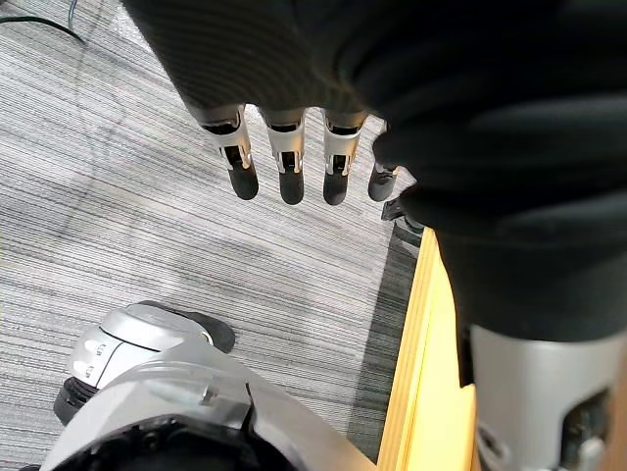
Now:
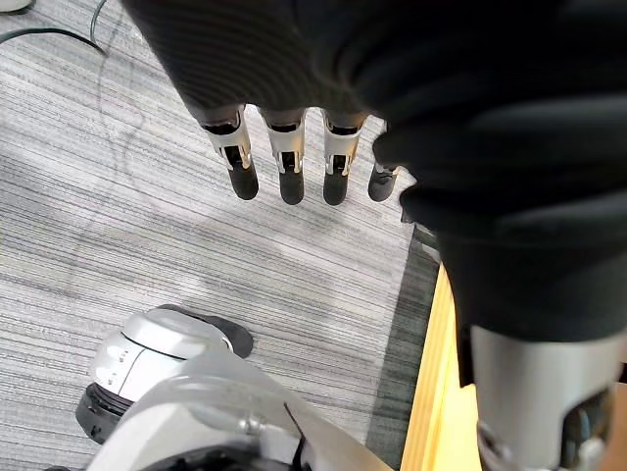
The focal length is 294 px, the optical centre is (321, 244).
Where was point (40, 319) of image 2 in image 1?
[14, 316]
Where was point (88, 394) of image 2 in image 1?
[66, 388]
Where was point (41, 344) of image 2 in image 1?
[16, 342]
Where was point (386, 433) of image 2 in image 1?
[366, 423]
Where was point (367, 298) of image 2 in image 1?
[349, 294]
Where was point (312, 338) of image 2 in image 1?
[293, 332]
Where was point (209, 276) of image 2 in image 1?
[190, 272]
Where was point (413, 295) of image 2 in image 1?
[393, 290]
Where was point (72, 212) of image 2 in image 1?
[48, 207]
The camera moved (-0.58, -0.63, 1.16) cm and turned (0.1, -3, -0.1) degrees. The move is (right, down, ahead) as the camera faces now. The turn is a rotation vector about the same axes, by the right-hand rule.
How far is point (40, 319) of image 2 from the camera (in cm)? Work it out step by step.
Match in image 1: (14, 316)
Lens distortion: small
Corrected for the turn = (14, 316) rotated by (-0.1, 3, 0.1) degrees = (44, 312)
Parallax in y = 312 - 319 = -7 px, too small to triangulate
Depth ≈ 43.7 cm
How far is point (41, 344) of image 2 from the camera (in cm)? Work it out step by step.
Match in image 1: (16, 342)
Lens distortion: small
Corrected for the turn = (16, 342) rotated by (-0.1, 3, 0.1) degrees = (46, 337)
Parallax in y = 337 - 344 = -7 px, too small to triangulate
Depth ≈ 43.4 cm
